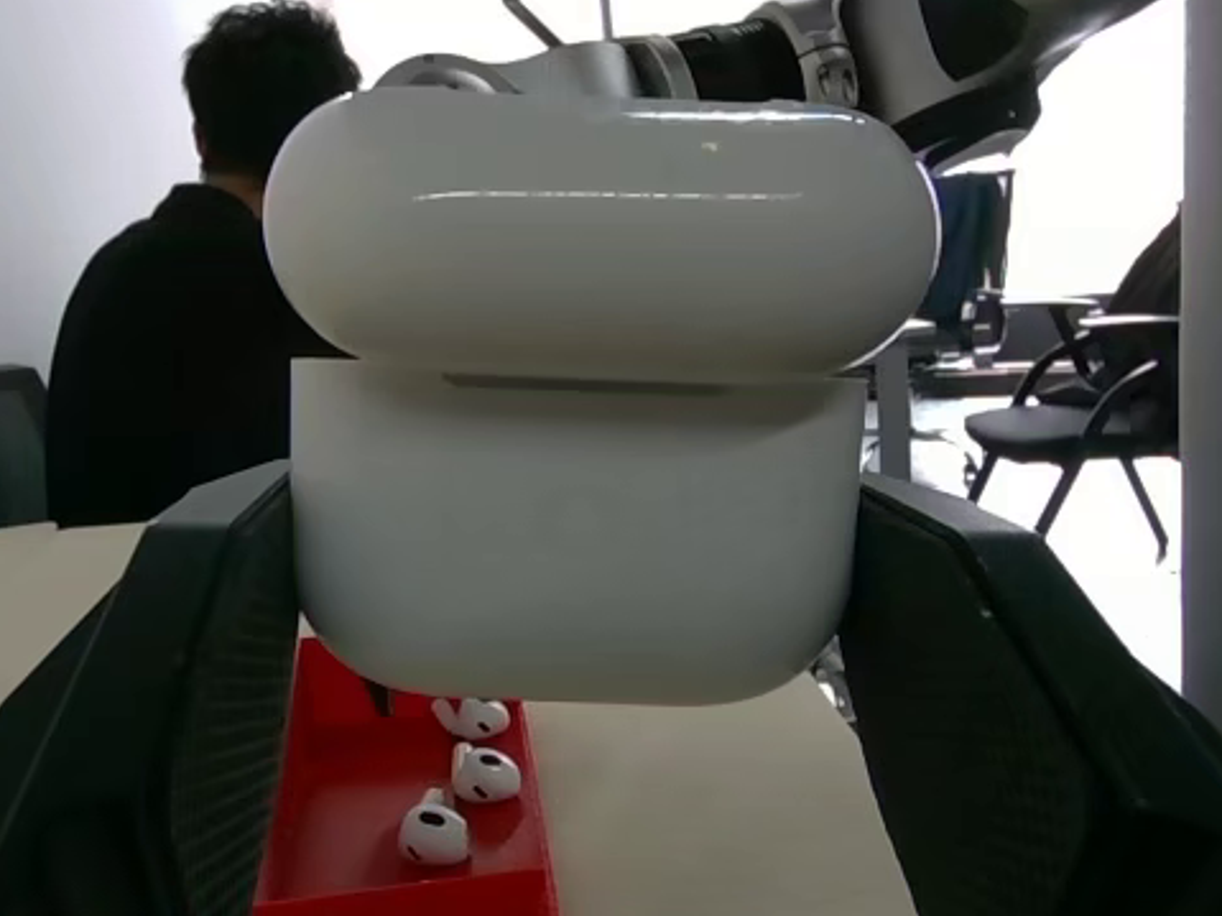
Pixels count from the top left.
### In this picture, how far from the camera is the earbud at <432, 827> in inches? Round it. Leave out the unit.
11

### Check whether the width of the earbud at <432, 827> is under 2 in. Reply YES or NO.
YES

